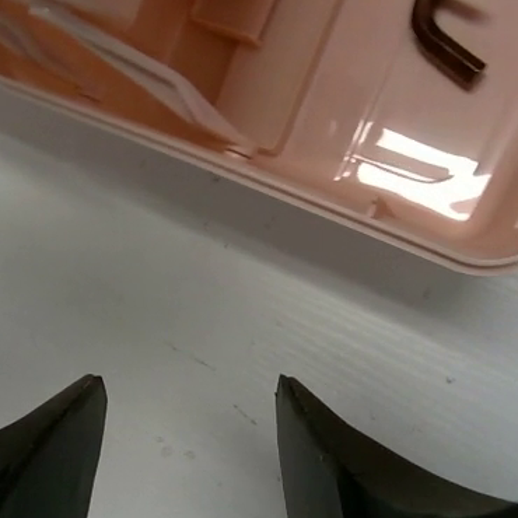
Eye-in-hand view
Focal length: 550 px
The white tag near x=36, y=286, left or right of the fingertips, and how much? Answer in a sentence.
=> I don't see a white tag.
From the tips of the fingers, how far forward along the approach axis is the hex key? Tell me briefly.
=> About 0.165 m, forward only.
